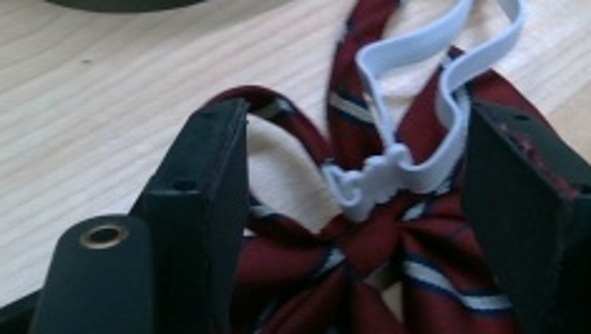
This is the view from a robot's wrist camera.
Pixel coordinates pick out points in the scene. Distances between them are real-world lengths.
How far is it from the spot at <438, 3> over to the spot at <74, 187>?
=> Estimated: 130 millimetres.
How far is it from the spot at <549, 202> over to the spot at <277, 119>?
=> Estimated: 94 millimetres.
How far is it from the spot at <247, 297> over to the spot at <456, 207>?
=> Estimated: 53 millimetres.
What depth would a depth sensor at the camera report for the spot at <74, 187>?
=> The camera is 159 millimetres from the spot at <74, 187>.
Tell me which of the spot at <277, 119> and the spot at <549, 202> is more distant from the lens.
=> That's the spot at <277, 119>.
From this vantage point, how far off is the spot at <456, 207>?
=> Roughly 129 millimetres from the viewpoint.
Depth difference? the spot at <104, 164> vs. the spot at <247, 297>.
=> Something like 50 millimetres.
